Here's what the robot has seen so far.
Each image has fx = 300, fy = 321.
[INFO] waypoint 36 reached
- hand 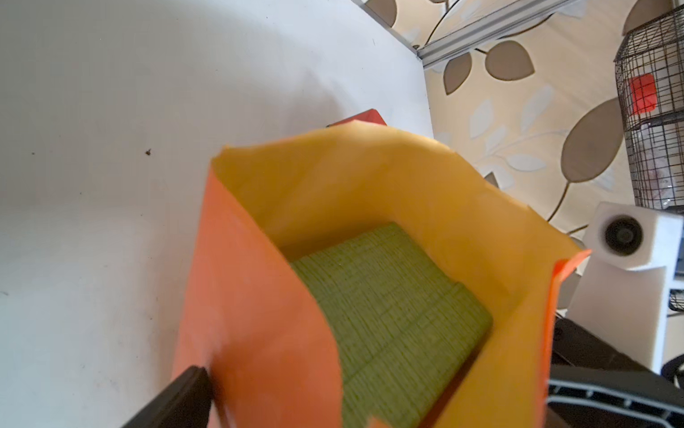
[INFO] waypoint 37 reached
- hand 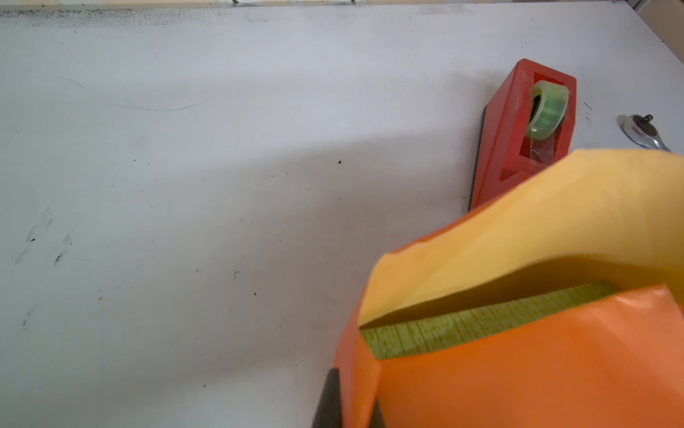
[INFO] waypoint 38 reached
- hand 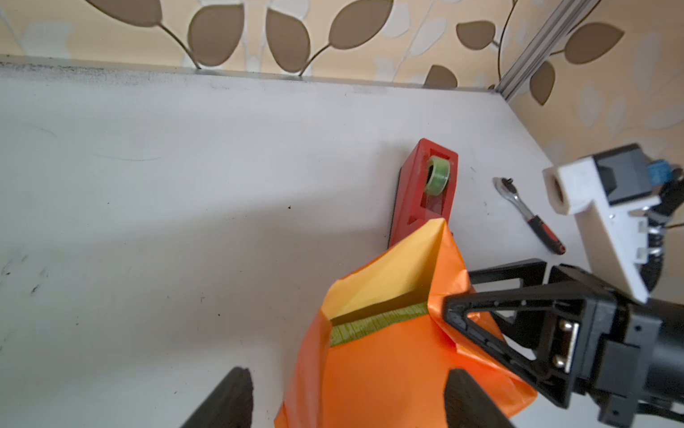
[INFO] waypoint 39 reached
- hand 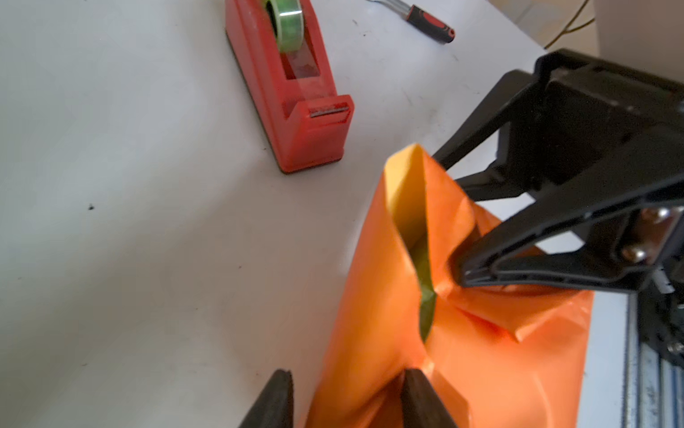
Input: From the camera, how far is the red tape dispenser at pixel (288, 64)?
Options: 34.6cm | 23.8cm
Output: 23.8cm
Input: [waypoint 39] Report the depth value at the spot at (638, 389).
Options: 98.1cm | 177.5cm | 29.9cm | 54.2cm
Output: 29.9cm
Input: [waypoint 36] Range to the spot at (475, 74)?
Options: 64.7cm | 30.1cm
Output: 64.7cm
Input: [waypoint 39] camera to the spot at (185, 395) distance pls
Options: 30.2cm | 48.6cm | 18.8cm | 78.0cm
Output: 18.8cm
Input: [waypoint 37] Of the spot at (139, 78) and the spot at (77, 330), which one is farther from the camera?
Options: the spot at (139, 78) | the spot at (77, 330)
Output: the spot at (139, 78)
